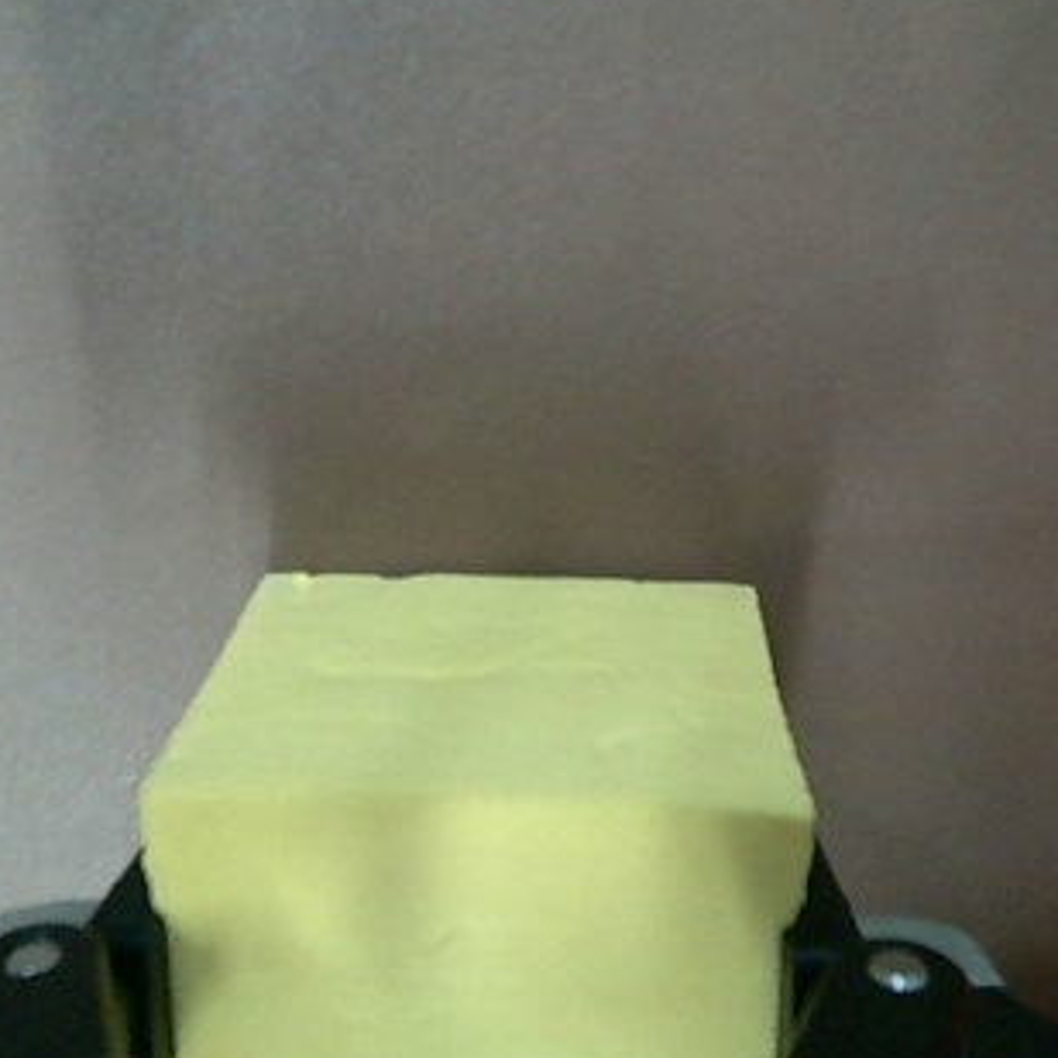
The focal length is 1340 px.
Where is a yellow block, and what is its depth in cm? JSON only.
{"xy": [479, 826], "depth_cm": 12.2}
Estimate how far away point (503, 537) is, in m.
0.177
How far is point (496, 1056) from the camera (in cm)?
12.8
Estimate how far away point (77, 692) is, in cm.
17.7
